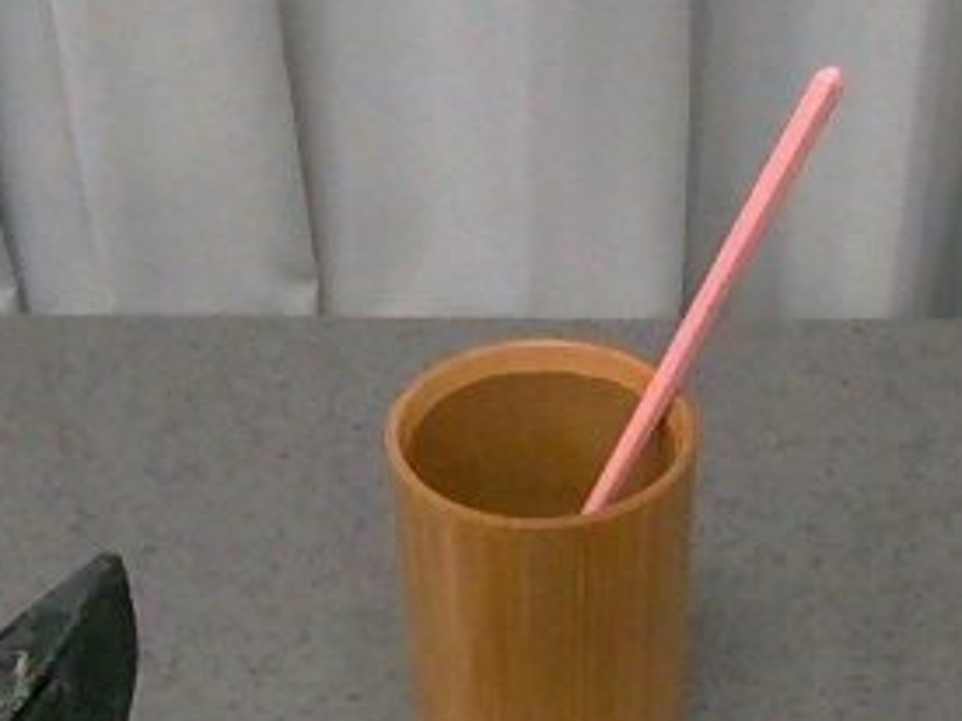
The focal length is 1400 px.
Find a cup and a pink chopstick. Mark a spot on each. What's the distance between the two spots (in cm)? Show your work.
Cup: at (543, 603), depth ≈ 34.9 cm
Pink chopstick: at (792, 148), depth ≈ 36.1 cm
Gap across the image ≈ 13.2 cm
Depth gap = 36.1 - 34.9 = 1.2 cm
Distance = √(gap across the image² + depth gap²) = √(13.2² + 1.2²) = 13.3 cm
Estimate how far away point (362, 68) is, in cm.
61.5
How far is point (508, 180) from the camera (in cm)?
62.1
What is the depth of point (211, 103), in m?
0.595
